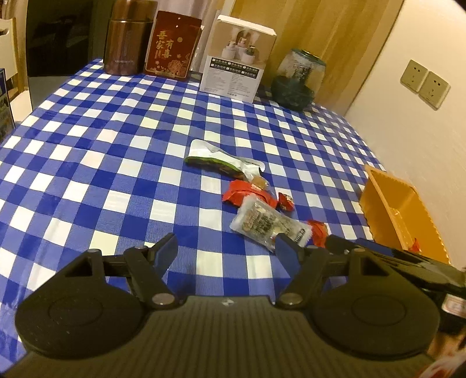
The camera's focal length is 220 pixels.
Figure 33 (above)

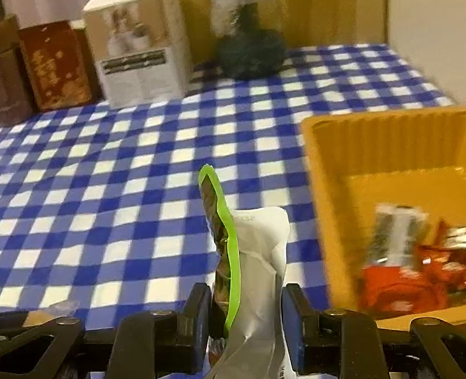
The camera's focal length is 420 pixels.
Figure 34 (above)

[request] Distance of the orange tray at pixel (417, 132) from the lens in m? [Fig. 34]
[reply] 0.428 metres
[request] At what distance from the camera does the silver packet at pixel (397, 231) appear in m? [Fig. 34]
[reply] 0.344 metres
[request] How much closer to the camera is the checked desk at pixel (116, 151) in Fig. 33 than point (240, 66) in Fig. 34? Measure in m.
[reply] 0.415 metres
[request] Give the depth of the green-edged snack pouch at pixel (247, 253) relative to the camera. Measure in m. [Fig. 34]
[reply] 0.142 metres
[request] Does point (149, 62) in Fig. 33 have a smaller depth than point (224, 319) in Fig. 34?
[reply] No
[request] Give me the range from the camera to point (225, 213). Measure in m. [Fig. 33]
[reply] 0.260 metres
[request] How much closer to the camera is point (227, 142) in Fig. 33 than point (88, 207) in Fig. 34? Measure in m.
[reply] 0.120 metres
